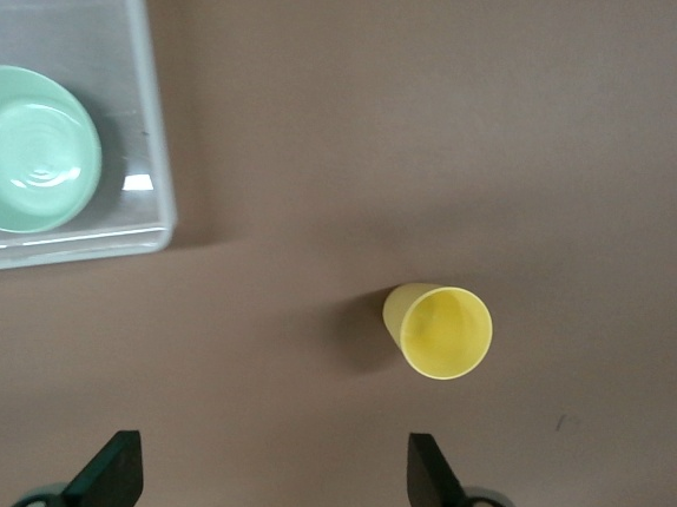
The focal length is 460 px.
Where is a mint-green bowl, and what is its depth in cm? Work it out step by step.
Location: (12, 146)
Edge pixels: (12, 66), (12, 231)
Span in the image = 231 - 66 = 165 px
Physical span ≈ 12.4 cm
Distance from the camera = focal length · physical span / span in the image = 460 · 12.4 / 165 = 34.6 cm
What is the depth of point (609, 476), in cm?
50.6
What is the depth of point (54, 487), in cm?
42.5
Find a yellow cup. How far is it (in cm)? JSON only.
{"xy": [439, 324], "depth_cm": 42.4}
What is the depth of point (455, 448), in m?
0.47
